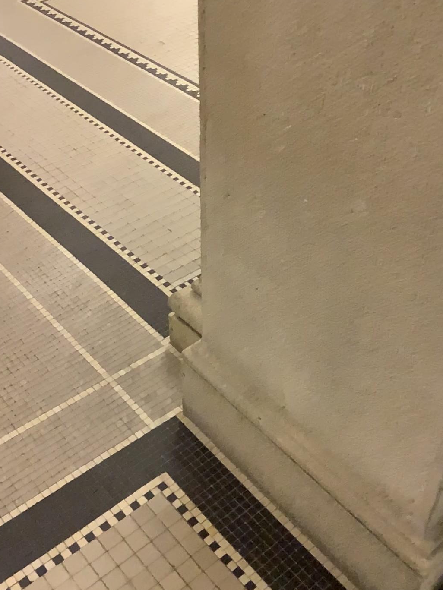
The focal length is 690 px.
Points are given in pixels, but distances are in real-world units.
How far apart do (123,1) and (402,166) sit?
3.73 meters

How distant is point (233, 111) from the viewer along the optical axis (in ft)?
3.75

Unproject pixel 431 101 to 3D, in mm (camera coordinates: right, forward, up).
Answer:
(256, 840, 236)

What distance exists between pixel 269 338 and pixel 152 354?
0.65 meters

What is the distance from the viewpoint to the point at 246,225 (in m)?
1.26

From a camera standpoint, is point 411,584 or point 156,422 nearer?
point 411,584

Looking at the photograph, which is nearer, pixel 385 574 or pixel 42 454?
pixel 385 574

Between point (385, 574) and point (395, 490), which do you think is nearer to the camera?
point (395, 490)

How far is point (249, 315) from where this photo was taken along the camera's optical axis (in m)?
1.38

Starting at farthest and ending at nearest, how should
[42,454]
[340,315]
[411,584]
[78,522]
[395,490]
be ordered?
1. [42,454]
2. [78,522]
3. [411,584]
4. [395,490]
5. [340,315]

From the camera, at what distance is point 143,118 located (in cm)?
302

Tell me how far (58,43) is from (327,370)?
304cm

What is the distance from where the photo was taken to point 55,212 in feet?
8.11

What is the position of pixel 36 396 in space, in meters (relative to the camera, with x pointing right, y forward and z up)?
(-0.49, 1.81, -0.27)

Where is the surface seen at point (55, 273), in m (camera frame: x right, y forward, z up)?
(-0.53, 2.21, 0.07)

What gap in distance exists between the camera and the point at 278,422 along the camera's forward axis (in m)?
1.44

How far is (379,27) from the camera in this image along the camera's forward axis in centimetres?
85

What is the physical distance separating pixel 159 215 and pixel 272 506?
4.03ft

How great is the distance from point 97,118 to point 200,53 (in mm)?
2028

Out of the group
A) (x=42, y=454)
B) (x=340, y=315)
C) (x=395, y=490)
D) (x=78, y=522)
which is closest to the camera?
(x=340, y=315)

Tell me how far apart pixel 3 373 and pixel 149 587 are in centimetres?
74

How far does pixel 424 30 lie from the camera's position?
0.80 metres

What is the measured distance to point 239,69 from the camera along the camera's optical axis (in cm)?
108
